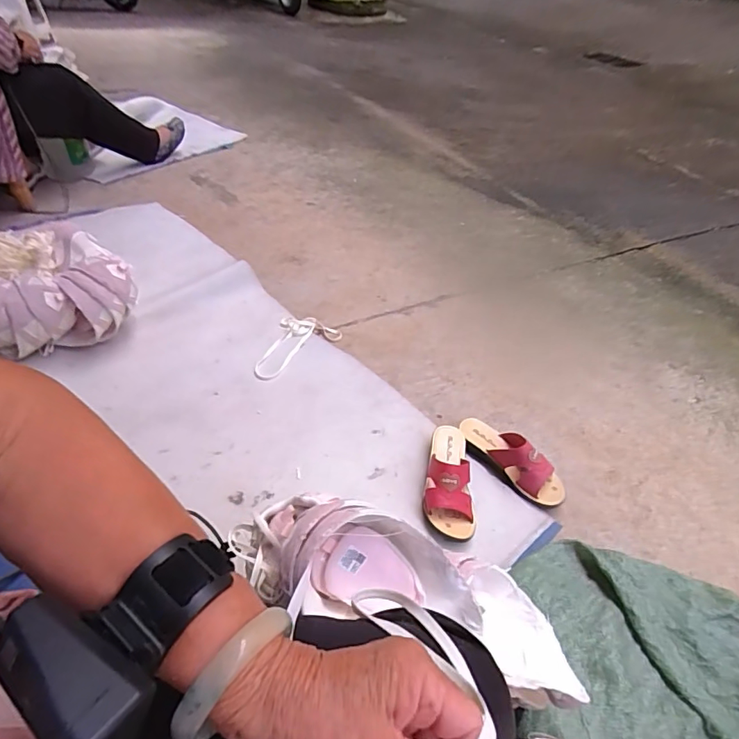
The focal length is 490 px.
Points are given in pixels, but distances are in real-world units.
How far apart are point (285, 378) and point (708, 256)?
154.3 cm

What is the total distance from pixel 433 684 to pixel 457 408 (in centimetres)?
86.0

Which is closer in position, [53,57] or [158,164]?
[53,57]

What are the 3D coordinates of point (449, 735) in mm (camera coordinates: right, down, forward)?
(37, 169, 225)

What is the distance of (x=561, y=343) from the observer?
127.9cm

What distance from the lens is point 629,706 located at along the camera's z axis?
0.663 meters

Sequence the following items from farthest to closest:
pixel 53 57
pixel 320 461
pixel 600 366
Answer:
1. pixel 53 57
2. pixel 600 366
3. pixel 320 461

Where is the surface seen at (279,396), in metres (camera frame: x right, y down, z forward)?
(-0.191, 0.057, 1.032)

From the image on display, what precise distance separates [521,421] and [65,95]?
1.585 meters

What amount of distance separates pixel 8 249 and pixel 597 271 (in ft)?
5.291

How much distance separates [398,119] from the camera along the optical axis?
252.5cm

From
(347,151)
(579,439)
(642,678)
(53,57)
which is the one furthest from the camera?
(347,151)

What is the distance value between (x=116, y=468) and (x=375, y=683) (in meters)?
0.165

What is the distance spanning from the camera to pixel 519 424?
1041mm

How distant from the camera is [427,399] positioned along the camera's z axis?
1070 mm

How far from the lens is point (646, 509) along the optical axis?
3.003 feet

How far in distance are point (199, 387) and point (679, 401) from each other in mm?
1098

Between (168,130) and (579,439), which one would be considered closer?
(579,439)

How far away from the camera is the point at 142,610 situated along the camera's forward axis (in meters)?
0.220

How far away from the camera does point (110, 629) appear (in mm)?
208

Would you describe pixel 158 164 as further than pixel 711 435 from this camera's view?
Yes

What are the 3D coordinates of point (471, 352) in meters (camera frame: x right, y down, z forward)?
(0.249, -0.042, 1.192)

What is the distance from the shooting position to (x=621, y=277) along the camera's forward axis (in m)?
1.560
